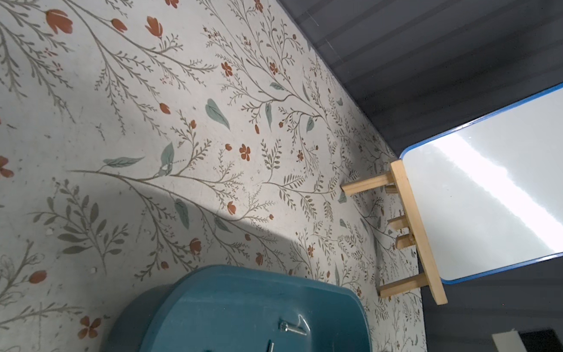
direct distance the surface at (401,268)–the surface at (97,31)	59.6 cm
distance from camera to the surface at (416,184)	43.0 cm
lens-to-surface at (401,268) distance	58.9 cm
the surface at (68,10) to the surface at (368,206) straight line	47.0 cm
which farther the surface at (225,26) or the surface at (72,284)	The surface at (225,26)
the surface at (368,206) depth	52.2 cm
